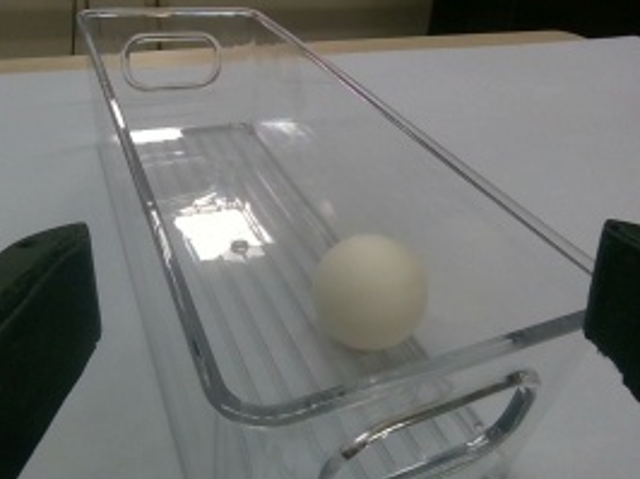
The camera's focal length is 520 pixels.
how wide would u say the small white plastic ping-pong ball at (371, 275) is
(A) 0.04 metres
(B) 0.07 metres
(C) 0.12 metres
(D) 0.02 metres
(A)
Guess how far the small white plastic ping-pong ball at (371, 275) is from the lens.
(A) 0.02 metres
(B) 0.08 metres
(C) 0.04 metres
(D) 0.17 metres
(D)
